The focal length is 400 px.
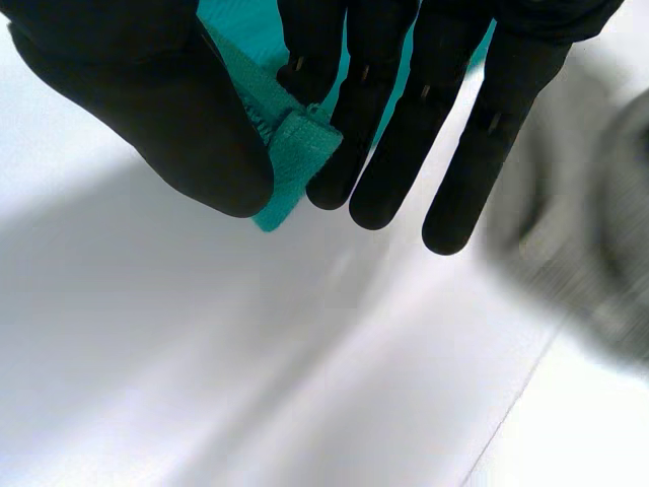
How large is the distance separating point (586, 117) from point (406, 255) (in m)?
0.175

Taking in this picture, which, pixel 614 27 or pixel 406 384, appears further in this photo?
pixel 614 27

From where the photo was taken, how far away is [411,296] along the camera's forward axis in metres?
0.210

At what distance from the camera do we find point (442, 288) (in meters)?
0.217

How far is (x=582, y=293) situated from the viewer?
239 mm

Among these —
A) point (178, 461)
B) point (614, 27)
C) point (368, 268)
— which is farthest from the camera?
point (614, 27)

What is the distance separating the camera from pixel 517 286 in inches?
9.00

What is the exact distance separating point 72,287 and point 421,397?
6.66 inches

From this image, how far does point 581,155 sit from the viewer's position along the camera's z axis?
26.5cm

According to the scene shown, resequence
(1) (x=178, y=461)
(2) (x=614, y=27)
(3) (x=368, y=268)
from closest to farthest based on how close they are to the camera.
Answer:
(1) (x=178, y=461)
(3) (x=368, y=268)
(2) (x=614, y=27)

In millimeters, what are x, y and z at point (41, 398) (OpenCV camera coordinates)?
(-108, 61, 152)

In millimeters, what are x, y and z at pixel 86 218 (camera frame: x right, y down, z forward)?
(-105, -10, 178)

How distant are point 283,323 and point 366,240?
6.1 cm

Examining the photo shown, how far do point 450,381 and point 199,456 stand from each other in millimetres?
125

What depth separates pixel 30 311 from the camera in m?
0.161

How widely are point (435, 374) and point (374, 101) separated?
0.466 ft

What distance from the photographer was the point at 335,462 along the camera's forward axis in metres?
0.179

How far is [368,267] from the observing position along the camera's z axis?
0.206m

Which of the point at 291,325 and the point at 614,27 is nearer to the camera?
the point at 291,325

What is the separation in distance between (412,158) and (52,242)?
15.4 cm

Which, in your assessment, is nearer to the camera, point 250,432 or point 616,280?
point 250,432

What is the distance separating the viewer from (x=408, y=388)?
7.79 inches

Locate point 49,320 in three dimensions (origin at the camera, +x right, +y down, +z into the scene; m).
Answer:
(-0.110, 0.032, 0.160)
